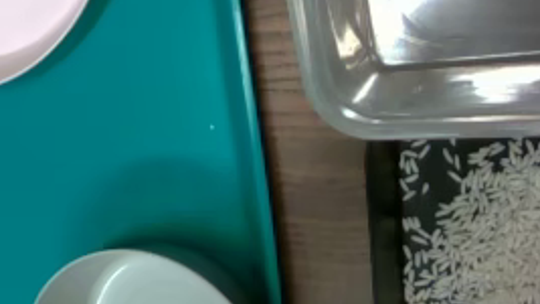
point [213, 217] depth from viewpoint: 0.324 m
point [363, 225] depth estimate: 0.309 m
point [170, 230] depth (from camera): 0.330 m
Euclidean point [170, 230]–point [443, 280]: 0.123 m
